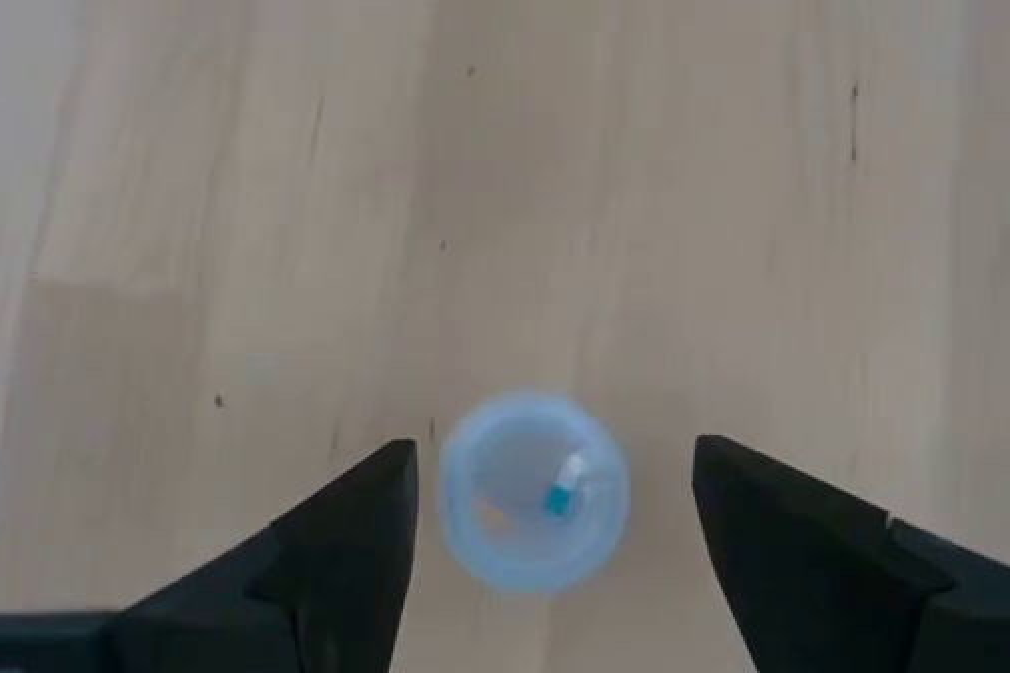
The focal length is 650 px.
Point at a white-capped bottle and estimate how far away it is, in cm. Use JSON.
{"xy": [534, 491], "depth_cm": 15.7}
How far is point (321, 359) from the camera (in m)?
0.163
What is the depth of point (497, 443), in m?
0.159
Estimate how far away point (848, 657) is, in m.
0.069
